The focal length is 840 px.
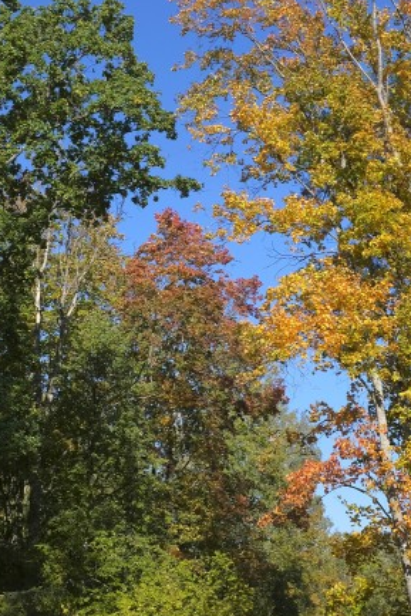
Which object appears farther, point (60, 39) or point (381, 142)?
point (60, 39)

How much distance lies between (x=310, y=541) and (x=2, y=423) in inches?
484

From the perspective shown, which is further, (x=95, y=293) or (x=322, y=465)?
(x=95, y=293)

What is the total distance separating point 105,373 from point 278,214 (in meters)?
8.44

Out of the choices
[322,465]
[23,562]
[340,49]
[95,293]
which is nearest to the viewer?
[322,465]

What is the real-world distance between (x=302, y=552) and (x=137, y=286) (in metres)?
8.34

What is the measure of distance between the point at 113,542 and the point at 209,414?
3.92 metres

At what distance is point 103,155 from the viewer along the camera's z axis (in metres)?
13.9

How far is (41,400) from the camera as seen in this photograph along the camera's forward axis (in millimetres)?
17126

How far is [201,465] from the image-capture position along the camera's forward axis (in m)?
19.9

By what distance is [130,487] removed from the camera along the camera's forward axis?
61.7 feet

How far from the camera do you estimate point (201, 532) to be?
61.6ft

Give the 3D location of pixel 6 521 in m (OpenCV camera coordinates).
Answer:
(-4.11, 4.42, 17.33)

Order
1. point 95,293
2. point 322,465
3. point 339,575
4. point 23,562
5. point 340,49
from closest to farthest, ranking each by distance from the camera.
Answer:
1. point 322,465
2. point 340,49
3. point 23,562
4. point 95,293
5. point 339,575

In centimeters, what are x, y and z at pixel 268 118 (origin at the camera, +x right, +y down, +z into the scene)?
(88, -261, 1183)

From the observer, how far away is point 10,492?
17.3m

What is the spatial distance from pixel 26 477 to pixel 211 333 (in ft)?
17.8

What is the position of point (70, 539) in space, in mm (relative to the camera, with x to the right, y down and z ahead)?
(-2751, 4743, 17013)

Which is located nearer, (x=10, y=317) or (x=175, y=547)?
(x=10, y=317)

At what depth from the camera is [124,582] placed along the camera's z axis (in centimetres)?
1700

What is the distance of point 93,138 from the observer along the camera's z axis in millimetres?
14101

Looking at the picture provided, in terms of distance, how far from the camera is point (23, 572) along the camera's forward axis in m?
16.4

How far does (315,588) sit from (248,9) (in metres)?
16.7
